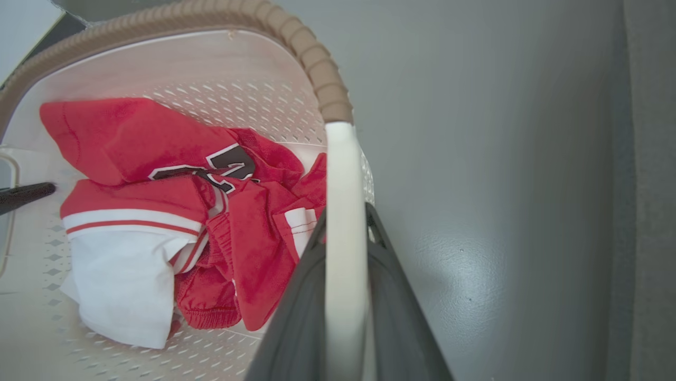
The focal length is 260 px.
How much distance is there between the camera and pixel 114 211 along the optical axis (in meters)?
0.174
